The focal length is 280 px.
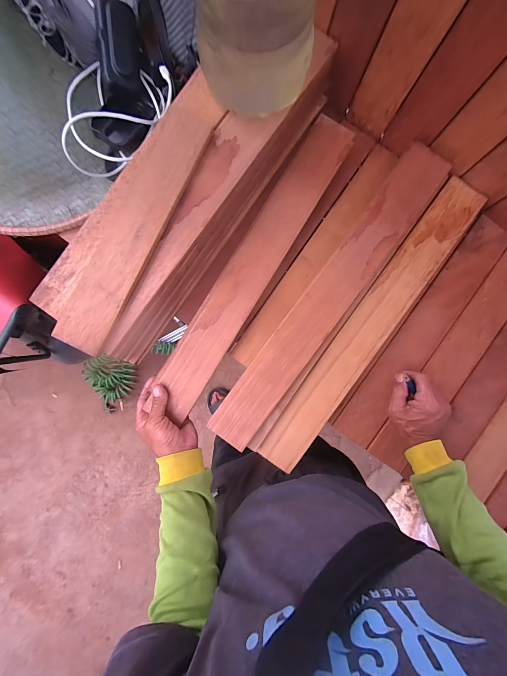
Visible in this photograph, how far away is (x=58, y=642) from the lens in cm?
132.8

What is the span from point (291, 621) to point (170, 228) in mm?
403

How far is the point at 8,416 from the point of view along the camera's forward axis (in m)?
1.329

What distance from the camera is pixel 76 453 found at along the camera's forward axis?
4.322 feet

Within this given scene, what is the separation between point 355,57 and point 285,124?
0.406 feet

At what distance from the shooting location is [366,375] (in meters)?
0.446

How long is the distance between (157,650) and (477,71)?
2.259 ft

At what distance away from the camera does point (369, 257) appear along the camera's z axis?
403 mm

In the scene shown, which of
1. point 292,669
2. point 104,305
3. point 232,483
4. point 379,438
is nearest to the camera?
point 292,669

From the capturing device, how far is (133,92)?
15.85 inches

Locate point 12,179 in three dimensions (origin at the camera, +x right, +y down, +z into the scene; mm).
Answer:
(-357, -235, 411)

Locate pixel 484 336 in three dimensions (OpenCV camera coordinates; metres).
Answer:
(0.372, -0.003, 0.446)

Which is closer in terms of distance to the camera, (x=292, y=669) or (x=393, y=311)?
(x=292, y=669)

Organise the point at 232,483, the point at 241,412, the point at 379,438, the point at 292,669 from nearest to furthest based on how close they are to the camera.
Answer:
the point at 292,669 → the point at 241,412 → the point at 379,438 → the point at 232,483

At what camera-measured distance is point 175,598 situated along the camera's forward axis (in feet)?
1.026

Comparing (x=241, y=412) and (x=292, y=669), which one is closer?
(x=292, y=669)

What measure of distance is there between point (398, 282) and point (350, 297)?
8.7 centimetres

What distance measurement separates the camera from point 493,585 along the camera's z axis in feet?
0.964

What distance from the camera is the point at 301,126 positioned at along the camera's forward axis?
17.15 inches

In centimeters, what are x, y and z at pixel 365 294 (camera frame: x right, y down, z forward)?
(17.2, -6.6, 42.4)

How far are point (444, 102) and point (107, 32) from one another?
1.468 feet

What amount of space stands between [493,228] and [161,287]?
20.60 inches

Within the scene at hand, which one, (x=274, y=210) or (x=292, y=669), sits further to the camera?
(x=274, y=210)
